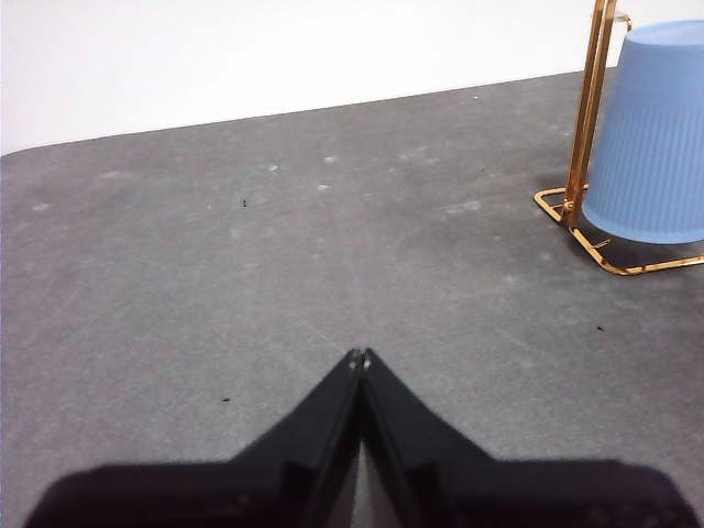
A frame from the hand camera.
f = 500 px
far object point 403,20 vs the bare grey table near 276,253: Point 403,20
point 120,146 vs point 414,190 nearer: Point 414,190
closer to viewer point 227,195 vs point 668,165: Point 668,165
point 385,391 camera range: 10cm
